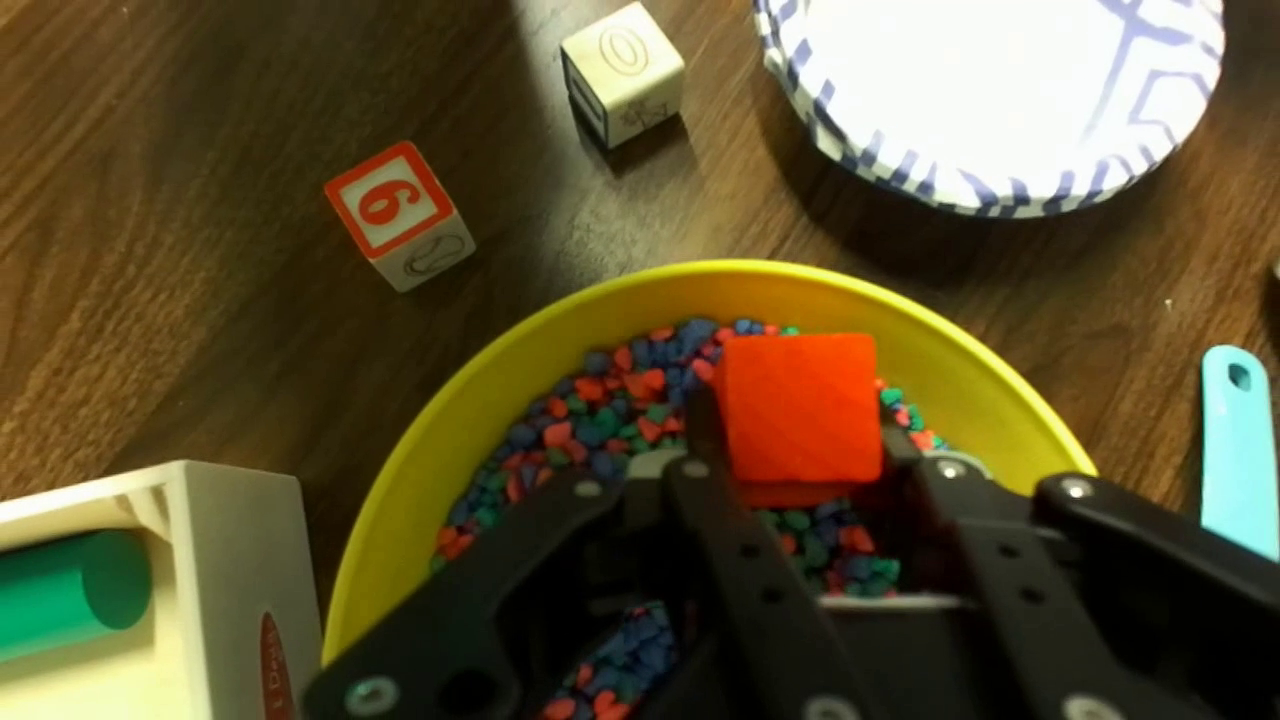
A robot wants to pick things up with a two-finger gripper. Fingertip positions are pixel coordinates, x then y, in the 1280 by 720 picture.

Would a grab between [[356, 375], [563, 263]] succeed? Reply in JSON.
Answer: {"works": false, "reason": "misses"}

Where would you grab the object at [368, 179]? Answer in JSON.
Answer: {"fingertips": [[342, 272], [480, 190]]}

